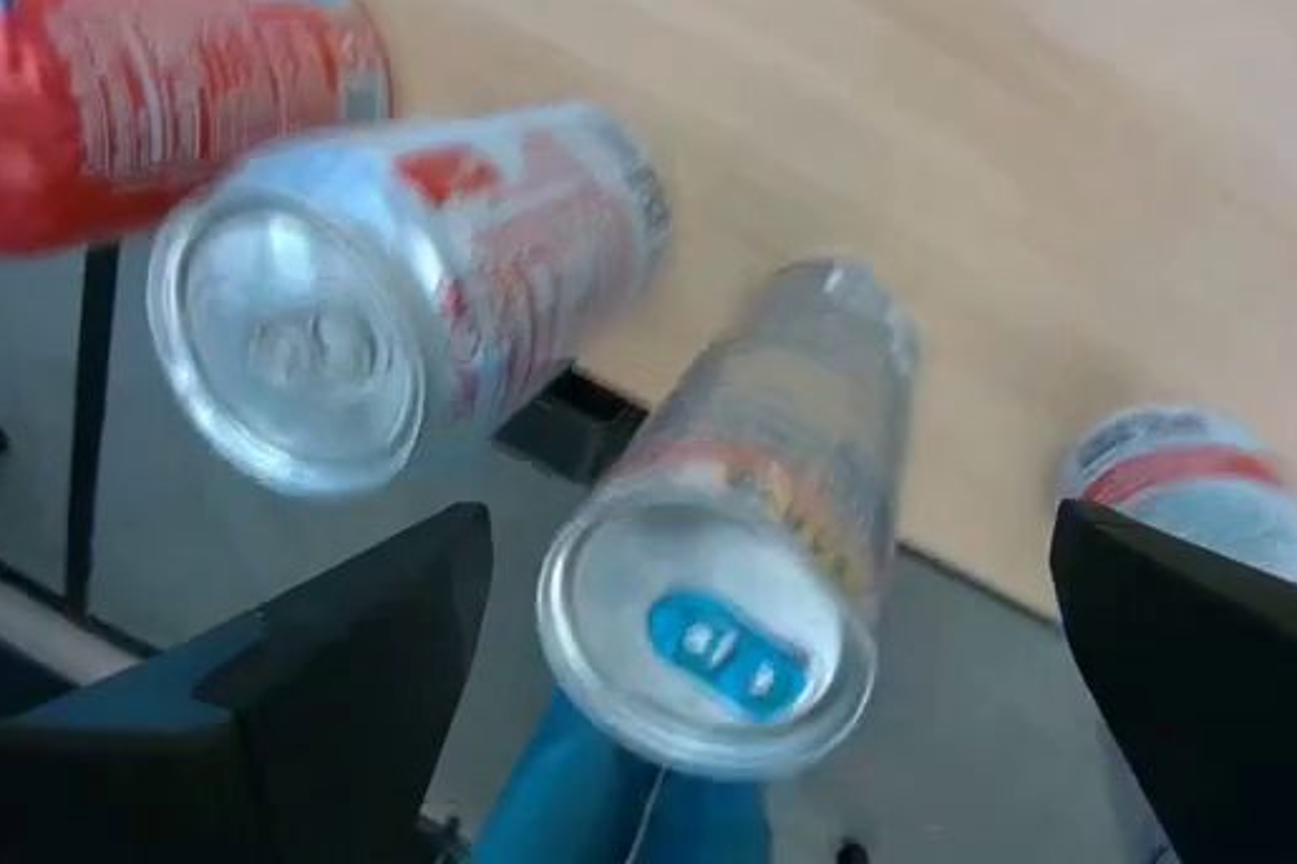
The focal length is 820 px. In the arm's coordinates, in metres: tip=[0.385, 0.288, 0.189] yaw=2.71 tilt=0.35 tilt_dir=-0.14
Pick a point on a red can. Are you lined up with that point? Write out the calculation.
Red can: pixel (104, 69)
Going straight down, the gripper lands at: (788, 533)
Error right in the picture ≈ -0.145 m
Error up in the picture ≈ 0.054 m
Picture right, in the arm's axes = (cos(yaw), sin(yaw)) = (cos(2.71), sin(2.71)) = (-0.908, 0.418)
Picture up, in the arm's axes = (-sin(yaw), cos(yaw)) = (-0.418, -0.908)
Move = error right · picture right + error up · picture up = -0.145 · (-0.908, 0.418) + 0.054 · (-0.418, -0.908) = (0.109, -0.110) m
Target = tip + move = (0.385, 0.288) + (0.109, -0.110) = (0.494, 0.178) m
Length of the move = √(0.109² + (-0.110)²) = 0.155 m
Lined up (within 0.02 m)? 0.155 ≥ 0.02, so no
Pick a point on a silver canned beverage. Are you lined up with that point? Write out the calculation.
Silver canned beverage: pixel (391, 275)
Going straight down, the gripper lands at: (788, 533)
Error right in the picture ≈ -0.069 m
Error up in the picture ≈ 0.026 m
Picture right, in the arm's axes = (cos(yaw), sin(yaw)) = (cos(2.71), sin(2.71)) = (-0.908, 0.418)
Picture up, in the arm's axes = (-sin(yaw), cos(yaw)) = (-0.418, -0.908)
Move = error right · picture right + error up · picture up = -0.069 · (-0.908, 0.418) + 0.026 · (-0.418, -0.908) = (0.052, -0.052) m
Target = tip + move = (0.385, 0.288) + (0.052, -0.052) = (0.437, 0.236) m
Length of the move = √(0.052² + (-0.052)²) = 0.074 m
Lined up (within 0.02 m)? 0.074 ≥ 0.02, so no
